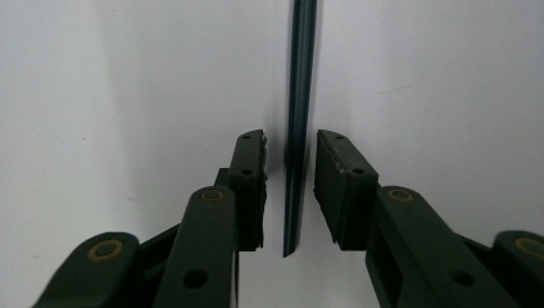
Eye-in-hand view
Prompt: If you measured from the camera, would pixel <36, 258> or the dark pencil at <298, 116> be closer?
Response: The dark pencil at <298, 116> sits closer.

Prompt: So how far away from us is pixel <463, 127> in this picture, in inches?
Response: I'd estimate 4.0 inches.

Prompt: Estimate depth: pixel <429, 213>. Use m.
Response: The depth is 0.063 metres.

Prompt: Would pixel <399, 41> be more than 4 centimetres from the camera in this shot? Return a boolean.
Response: True

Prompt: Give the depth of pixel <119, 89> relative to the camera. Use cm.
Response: I'd say 11.5 centimetres.

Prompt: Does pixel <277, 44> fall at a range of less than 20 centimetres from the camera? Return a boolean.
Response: True

